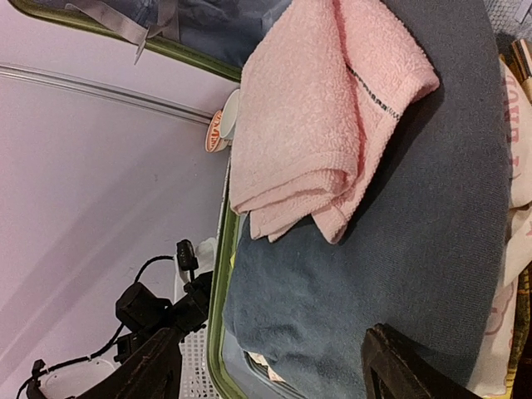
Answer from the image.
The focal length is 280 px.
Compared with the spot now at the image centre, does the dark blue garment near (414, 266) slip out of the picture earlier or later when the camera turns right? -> later
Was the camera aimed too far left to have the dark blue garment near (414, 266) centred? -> yes
